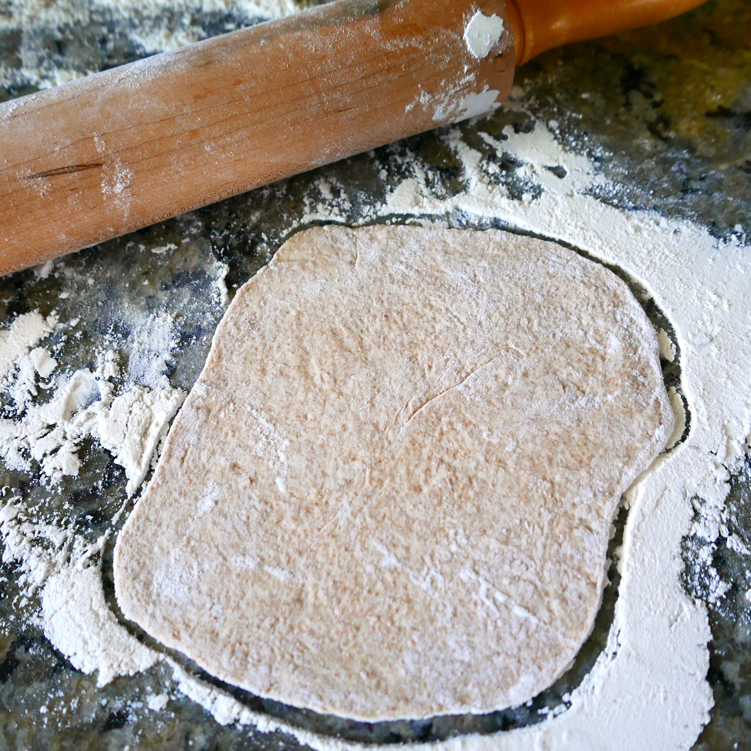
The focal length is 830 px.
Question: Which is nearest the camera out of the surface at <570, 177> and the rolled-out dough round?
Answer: the rolled-out dough round

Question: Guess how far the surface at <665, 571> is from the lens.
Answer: 10.9 inches

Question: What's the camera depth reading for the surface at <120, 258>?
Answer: 13.0 inches

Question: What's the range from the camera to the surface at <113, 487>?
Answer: 11.7 inches

